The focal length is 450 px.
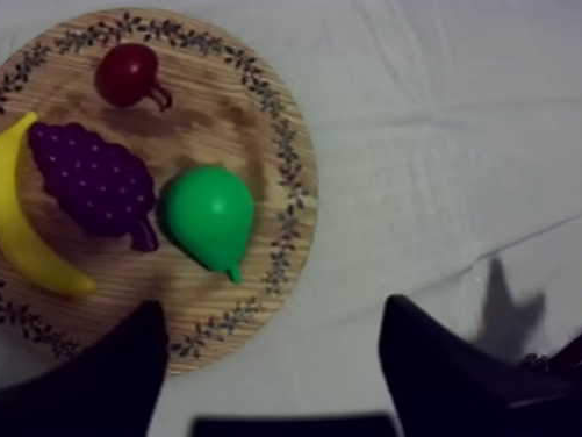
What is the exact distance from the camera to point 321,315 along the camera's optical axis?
411 mm

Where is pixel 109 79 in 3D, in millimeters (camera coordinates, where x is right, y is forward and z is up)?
(-146, 333, 114)

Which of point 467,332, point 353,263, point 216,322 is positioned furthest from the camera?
point 467,332

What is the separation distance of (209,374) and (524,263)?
40.3 cm

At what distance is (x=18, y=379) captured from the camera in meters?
0.310

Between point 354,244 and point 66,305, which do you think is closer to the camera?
point 66,305

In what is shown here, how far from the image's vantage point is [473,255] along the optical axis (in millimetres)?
483

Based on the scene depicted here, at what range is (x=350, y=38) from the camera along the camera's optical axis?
0.455m

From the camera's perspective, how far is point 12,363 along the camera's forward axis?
31.0 cm

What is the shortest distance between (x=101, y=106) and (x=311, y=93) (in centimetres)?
20.0

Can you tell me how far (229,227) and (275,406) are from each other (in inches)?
6.94

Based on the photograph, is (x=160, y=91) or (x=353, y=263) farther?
(x=353, y=263)

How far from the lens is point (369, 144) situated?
0.448 metres

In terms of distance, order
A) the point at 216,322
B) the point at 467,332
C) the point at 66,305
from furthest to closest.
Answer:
1. the point at 467,332
2. the point at 216,322
3. the point at 66,305

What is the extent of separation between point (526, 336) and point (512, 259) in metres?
0.105

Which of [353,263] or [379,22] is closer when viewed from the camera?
[353,263]

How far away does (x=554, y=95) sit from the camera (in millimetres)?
580

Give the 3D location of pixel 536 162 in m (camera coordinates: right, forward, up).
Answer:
(0.334, 0.542, 0.076)

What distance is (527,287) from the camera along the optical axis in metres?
0.514

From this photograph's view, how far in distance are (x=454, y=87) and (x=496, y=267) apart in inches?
8.67

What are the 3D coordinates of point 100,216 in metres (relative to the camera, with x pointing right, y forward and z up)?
(-0.138, 0.306, 0.001)

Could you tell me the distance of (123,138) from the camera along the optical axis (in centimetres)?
36.2

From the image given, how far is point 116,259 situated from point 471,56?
1.573 ft
